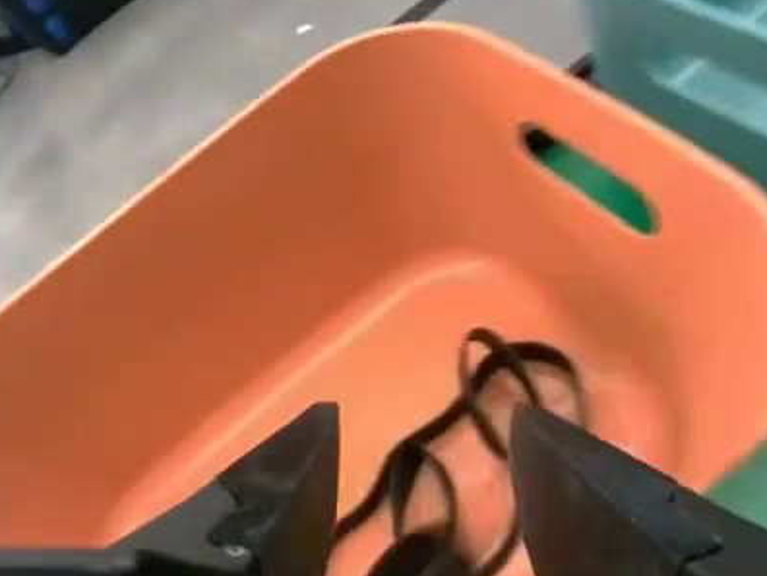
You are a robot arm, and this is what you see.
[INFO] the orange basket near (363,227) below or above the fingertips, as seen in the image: Above.
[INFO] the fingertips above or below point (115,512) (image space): Above.
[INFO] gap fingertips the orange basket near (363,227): 7 inches.
